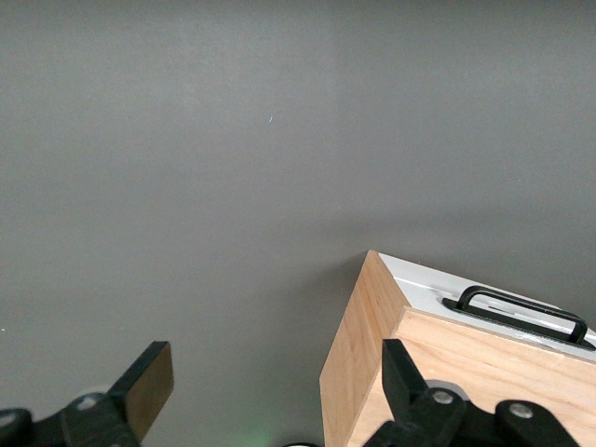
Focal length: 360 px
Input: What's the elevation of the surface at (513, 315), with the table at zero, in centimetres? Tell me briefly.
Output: Its height is 15.9 cm.
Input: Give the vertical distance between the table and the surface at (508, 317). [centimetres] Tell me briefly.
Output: It's 16.4 cm up.
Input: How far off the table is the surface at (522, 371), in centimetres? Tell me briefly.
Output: Its height is 21.2 cm.
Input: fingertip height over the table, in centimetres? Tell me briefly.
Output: The tips are 41.6 cm up.
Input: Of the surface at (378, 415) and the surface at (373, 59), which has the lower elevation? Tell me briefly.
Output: The surface at (373, 59) is lower.
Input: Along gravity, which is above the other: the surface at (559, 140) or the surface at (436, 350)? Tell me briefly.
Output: It's the surface at (436, 350).
